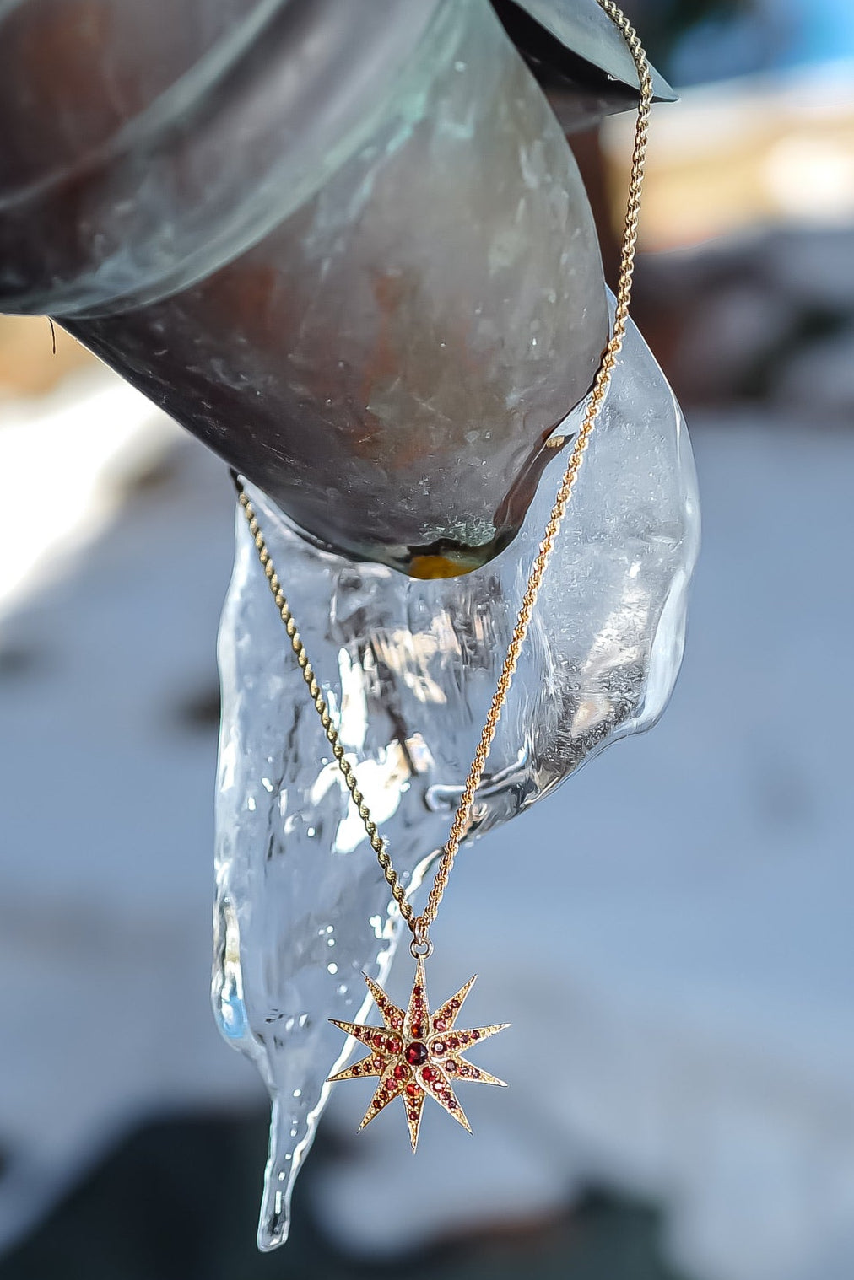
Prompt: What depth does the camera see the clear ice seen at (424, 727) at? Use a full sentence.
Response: The range from the camera to the clear ice seen at (424, 727) is 325mm.

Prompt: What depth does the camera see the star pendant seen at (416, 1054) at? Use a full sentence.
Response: The range from the camera to the star pendant seen at (416, 1054) is 322mm.

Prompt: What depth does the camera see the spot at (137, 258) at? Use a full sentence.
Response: The range from the camera to the spot at (137, 258) is 236mm.

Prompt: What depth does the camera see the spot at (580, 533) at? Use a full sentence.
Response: The range from the camera to the spot at (580, 533) is 312mm.

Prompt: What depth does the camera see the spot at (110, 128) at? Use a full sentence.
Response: The range from the camera to the spot at (110, 128) is 227mm.

